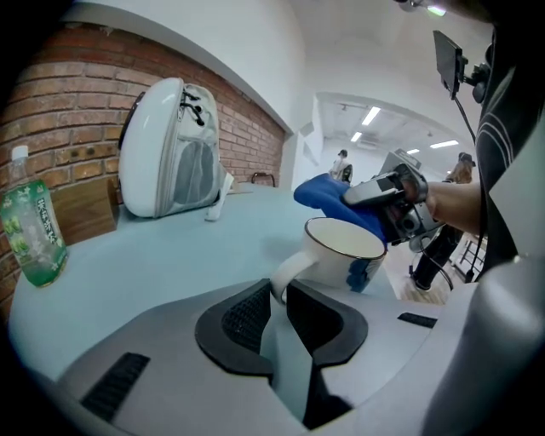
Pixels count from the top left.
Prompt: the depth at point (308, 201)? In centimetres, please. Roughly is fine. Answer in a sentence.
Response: I'd estimate 18 cm.

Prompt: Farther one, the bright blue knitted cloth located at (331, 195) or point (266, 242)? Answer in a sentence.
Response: I'd go with point (266, 242).

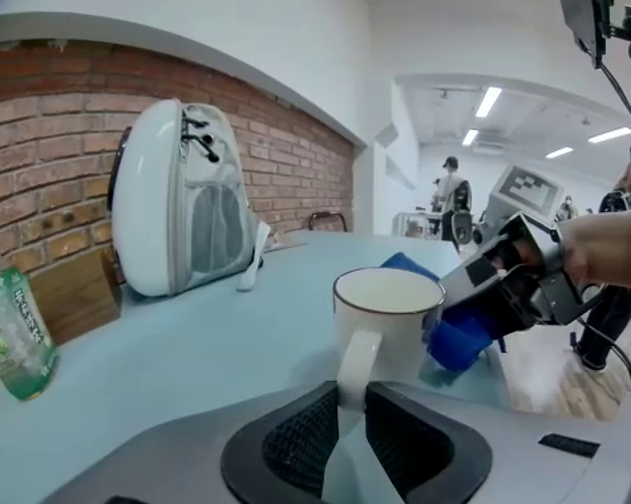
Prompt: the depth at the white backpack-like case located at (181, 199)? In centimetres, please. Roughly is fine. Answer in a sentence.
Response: I'd estimate 32 cm.

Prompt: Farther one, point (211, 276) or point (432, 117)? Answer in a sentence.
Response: I'd go with point (432, 117).

